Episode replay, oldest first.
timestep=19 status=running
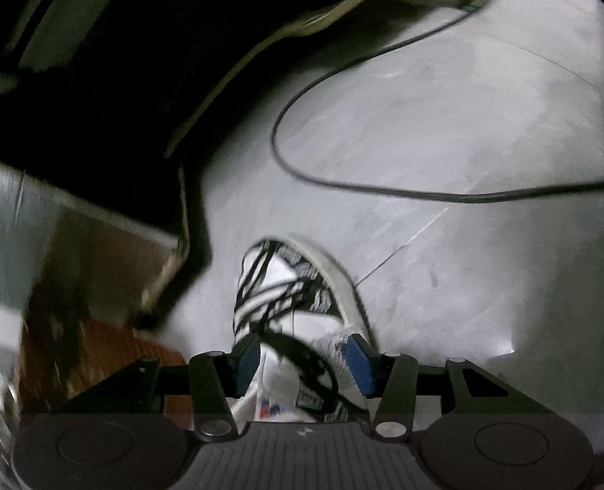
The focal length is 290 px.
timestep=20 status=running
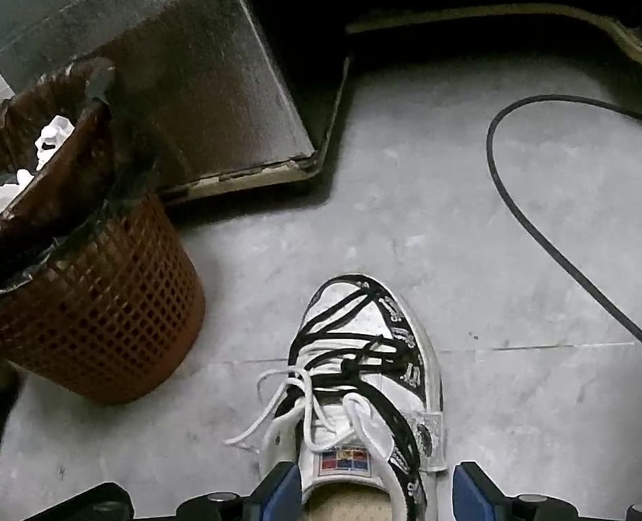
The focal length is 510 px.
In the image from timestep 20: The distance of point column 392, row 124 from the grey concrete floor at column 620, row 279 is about 35.8 centimetres.
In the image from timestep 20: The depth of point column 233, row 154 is 55.5 centimetres.
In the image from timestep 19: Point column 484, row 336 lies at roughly 18.6 centimetres from the camera.
